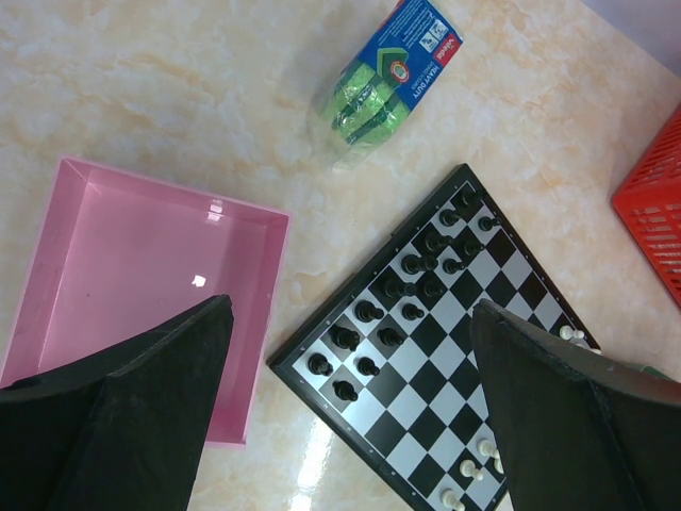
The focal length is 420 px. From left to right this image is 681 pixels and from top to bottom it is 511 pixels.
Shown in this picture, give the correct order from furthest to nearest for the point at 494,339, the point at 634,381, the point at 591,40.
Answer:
the point at 591,40
the point at 494,339
the point at 634,381

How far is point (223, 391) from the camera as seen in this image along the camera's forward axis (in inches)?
13.35

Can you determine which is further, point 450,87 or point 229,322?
point 450,87

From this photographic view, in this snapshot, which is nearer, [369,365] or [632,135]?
[369,365]

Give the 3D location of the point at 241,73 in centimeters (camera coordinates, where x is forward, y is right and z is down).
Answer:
(36.3, -9.2, -16.0)

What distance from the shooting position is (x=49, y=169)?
0.307 metres

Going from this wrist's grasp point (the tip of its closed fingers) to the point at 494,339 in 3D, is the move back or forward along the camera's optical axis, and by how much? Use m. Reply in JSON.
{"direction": "back", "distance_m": 0.026}

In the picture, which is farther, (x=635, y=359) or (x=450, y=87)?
(x=635, y=359)

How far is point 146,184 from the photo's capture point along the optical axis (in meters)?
0.281

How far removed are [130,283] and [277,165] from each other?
0.511 ft

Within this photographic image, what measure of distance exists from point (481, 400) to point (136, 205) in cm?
36.9

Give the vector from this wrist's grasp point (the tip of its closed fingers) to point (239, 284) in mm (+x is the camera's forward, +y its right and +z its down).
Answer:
(200, -90, 5)

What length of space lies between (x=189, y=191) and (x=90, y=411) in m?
0.227

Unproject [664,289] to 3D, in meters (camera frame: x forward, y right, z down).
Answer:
(0.565, 0.438, 0.045)

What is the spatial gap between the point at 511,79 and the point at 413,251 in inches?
9.88

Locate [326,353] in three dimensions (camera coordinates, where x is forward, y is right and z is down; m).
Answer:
(0.364, -0.017, 0.086)

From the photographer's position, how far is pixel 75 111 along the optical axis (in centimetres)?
31.4

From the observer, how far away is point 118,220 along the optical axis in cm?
31.7

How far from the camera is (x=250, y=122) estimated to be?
36.4 centimetres

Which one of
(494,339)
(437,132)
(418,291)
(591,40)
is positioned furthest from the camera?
(591,40)

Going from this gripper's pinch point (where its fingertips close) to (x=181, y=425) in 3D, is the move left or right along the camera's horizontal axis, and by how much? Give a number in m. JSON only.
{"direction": "left", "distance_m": 0.044}

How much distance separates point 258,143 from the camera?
36.6 centimetres

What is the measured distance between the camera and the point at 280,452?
361 mm

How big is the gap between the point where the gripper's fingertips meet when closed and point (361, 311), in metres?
0.228

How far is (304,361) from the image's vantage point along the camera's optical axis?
0.357 metres

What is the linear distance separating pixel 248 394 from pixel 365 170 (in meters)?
0.230

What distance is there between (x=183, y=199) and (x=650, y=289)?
0.591m
